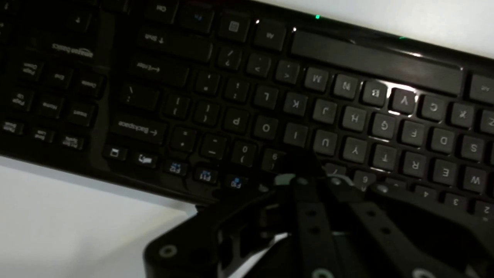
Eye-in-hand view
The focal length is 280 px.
A gripper closing on the space bar seen at (391, 66) needs an opening of about 16 millimeters.
The estimated length of the space bar seen at (391, 66) is 110 millimeters.
The segment joining the space bar seen at (391, 66) and the keyboard seen at (165, 94) has a length of 144 millimeters.
